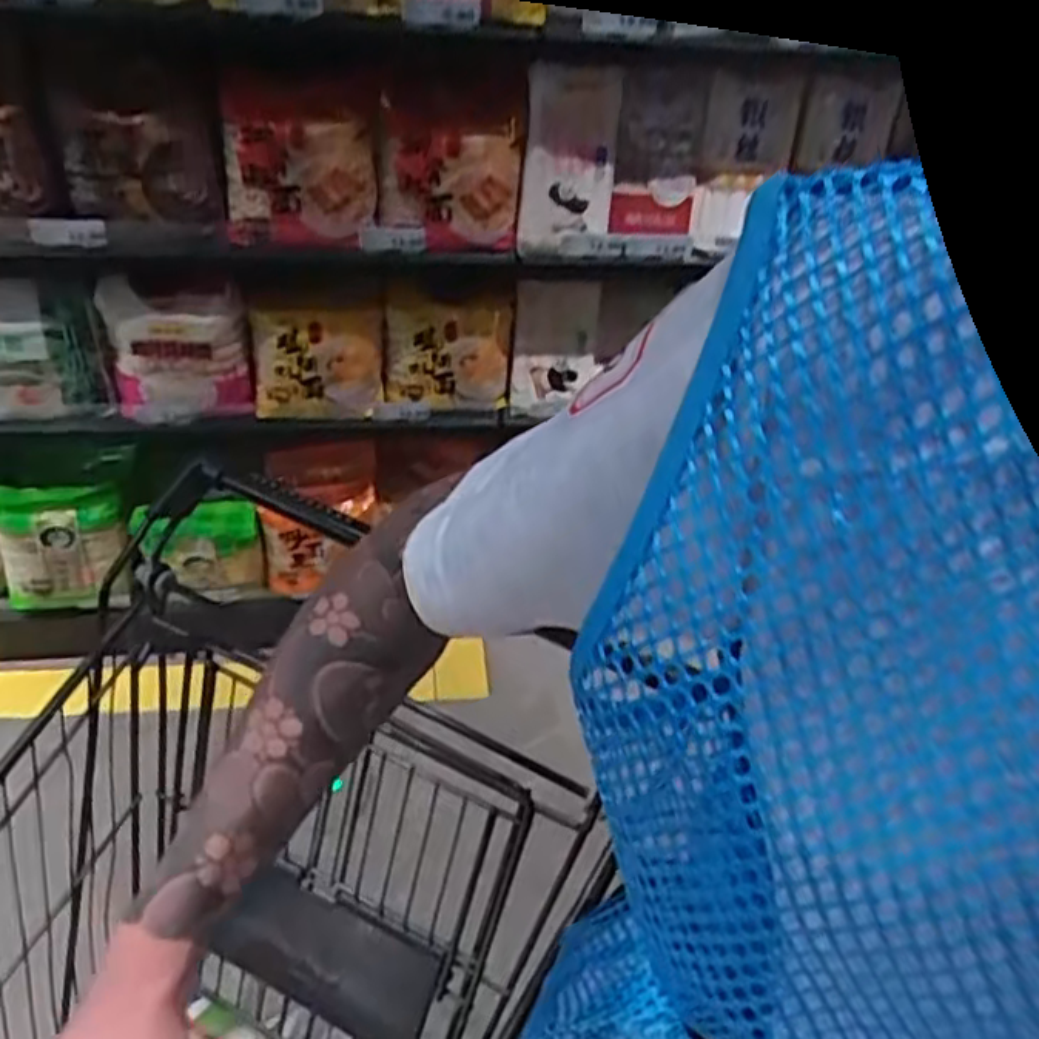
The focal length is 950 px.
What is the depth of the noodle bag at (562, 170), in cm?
117.5
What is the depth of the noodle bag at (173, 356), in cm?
130.6
